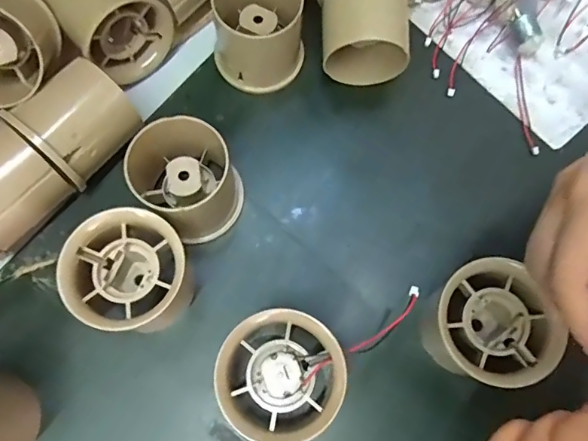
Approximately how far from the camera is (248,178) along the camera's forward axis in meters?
0.313

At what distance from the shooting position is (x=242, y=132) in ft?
1.011

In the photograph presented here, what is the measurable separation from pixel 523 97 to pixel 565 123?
1.18 inches

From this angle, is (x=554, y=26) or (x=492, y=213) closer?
(x=492, y=213)

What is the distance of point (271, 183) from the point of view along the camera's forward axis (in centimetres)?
31.2

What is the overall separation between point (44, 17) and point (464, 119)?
0.252m

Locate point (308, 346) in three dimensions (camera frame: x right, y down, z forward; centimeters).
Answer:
(0.6, 5.7, 21.6)

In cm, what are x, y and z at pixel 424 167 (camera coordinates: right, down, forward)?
(8.1, -3.3, 29.9)

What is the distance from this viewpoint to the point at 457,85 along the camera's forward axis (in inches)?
12.02

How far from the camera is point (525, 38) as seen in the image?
29.6 centimetres

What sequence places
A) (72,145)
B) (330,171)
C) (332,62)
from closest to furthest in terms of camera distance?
(72,145)
(332,62)
(330,171)

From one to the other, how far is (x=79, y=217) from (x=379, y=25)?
0.201 metres

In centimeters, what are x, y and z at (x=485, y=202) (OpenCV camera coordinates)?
(11.6, -1.1, 29.2)

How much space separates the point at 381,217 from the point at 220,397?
15.6 cm

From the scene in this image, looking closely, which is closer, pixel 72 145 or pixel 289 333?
pixel 289 333

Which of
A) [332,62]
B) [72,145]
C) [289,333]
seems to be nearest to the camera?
[289,333]

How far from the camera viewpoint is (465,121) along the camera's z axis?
0.987 ft

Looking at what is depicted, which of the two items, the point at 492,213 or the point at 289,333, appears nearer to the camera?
the point at 289,333

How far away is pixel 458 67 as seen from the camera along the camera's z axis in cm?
30.8

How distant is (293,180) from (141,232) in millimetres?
113

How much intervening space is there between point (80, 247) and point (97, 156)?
0.184 ft

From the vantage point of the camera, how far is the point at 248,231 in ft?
1.049

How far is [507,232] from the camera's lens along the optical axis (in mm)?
285
